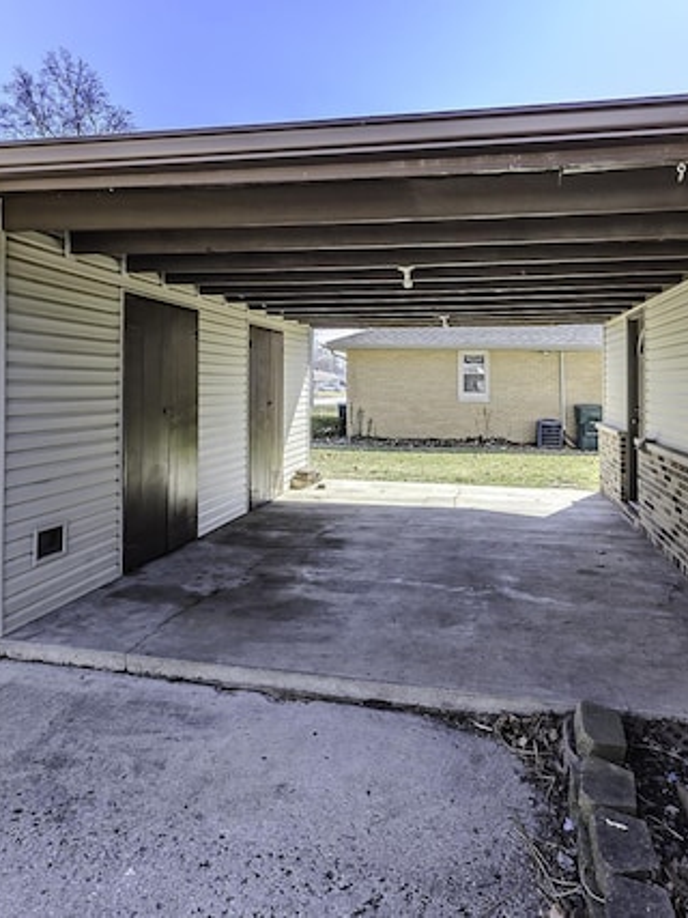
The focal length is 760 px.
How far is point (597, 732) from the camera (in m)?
2.854
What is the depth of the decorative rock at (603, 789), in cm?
248.0
